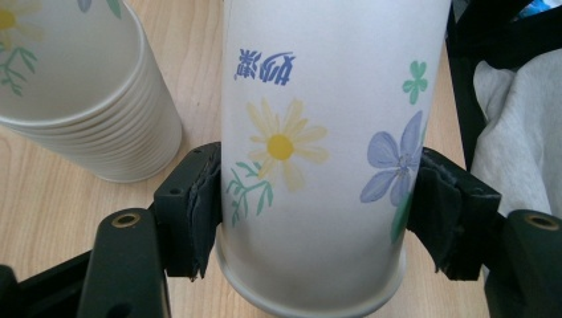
**Question:** quick check: the spot at (541, 15) or the paper cup near (318, 133) closer to cam?
**Answer:** The paper cup near (318, 133)

**Question:** distance camera the spot at (302, 247)
**Answer:** About 0.074 metres

**Question:** Can you tell if the spot at (332, 171) is more than 0.03 metres away from the camera? Write 1 for yes and 0 for no.
**Answer:** 1

